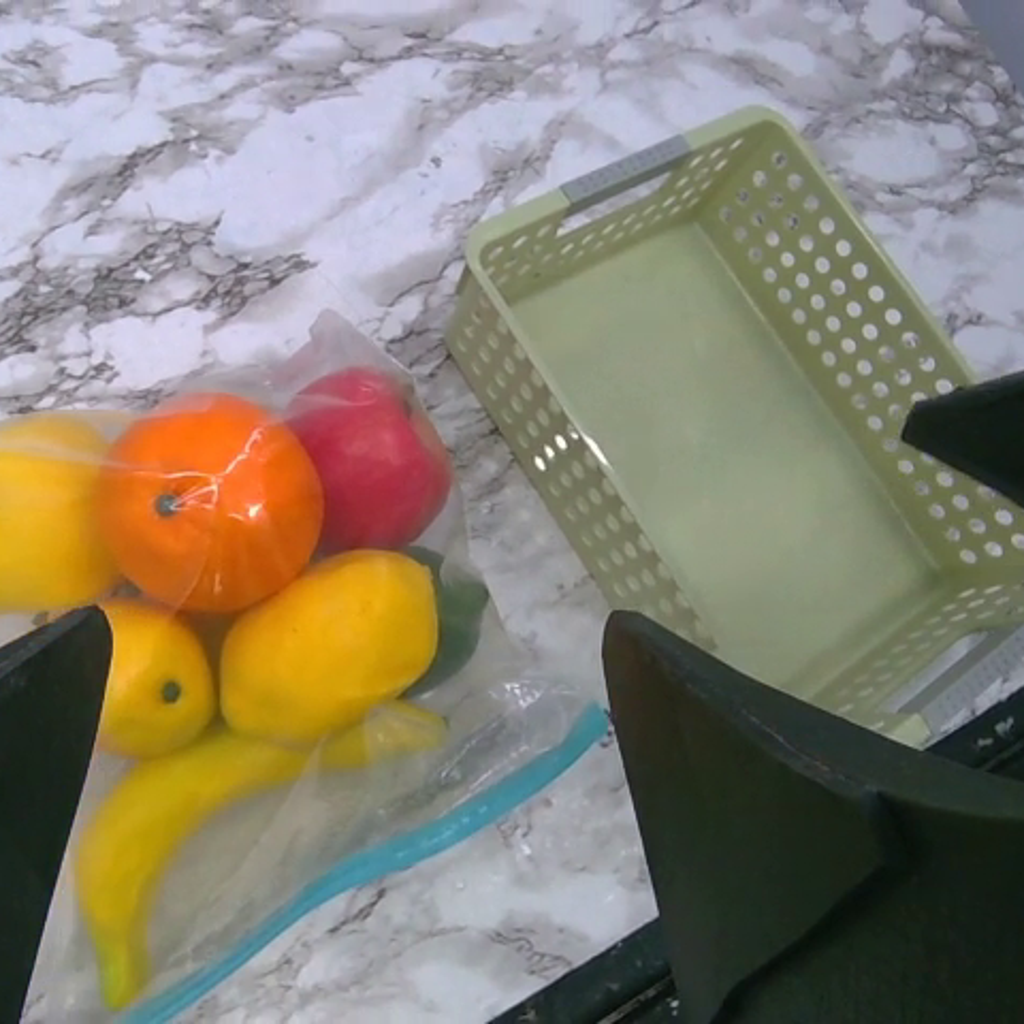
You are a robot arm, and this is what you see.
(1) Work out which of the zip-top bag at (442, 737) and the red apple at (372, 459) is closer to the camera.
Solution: red apple
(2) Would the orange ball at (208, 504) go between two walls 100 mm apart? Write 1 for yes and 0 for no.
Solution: 1
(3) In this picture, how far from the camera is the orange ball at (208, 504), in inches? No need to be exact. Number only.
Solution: 10
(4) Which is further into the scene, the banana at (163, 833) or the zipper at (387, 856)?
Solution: zipper
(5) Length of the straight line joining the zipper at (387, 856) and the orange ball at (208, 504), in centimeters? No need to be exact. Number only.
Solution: 18
